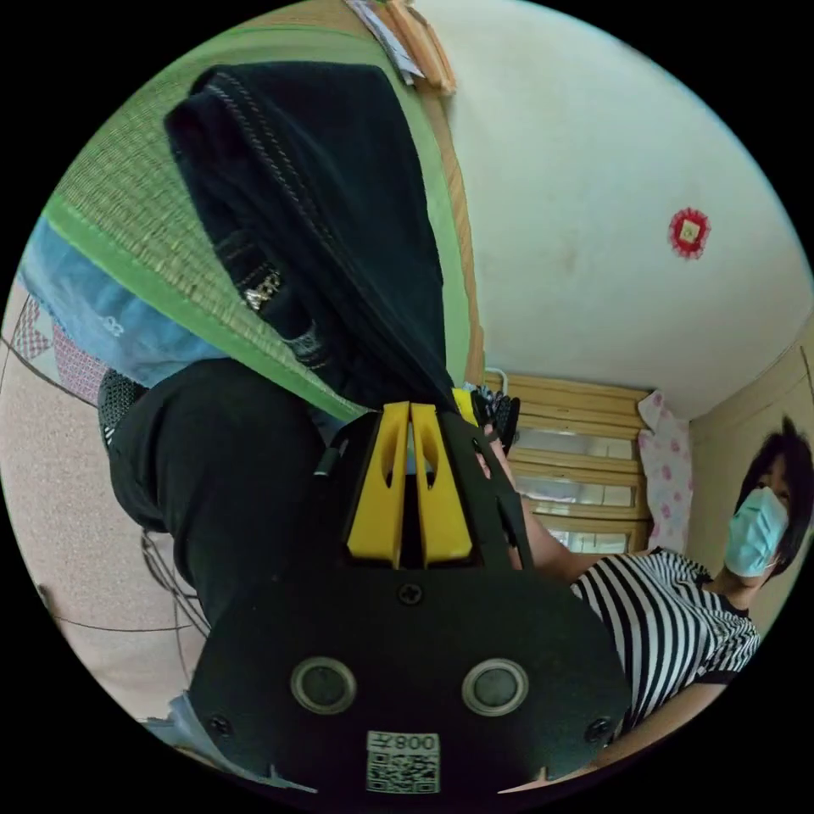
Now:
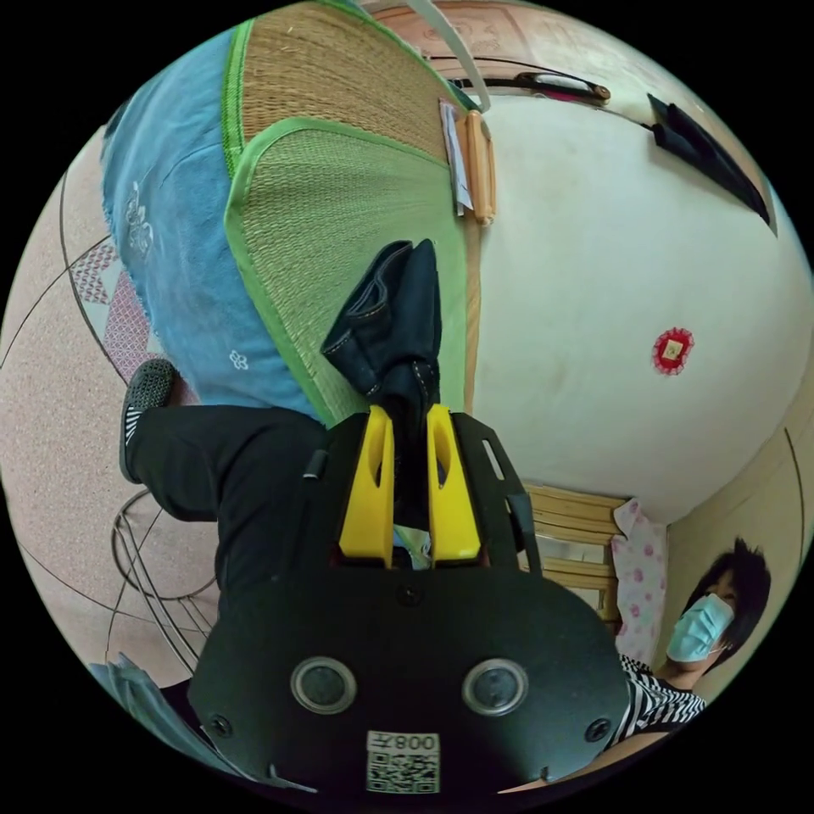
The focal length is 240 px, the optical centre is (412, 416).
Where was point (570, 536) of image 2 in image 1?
[595, 431]
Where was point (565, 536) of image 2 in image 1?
[589, 431]
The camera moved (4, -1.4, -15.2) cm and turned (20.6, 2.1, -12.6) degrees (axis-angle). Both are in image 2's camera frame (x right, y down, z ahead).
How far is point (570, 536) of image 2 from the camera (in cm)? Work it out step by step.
Match in image 1: (595, 431)
Lens distortion: too large to triangulate
Depth by eye ≈ 235.5 cm
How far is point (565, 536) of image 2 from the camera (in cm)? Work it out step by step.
Match in image 1: (589, 431)
Lens distortion: too large to triangulate
Depth by eye ≈ 237.8 cm
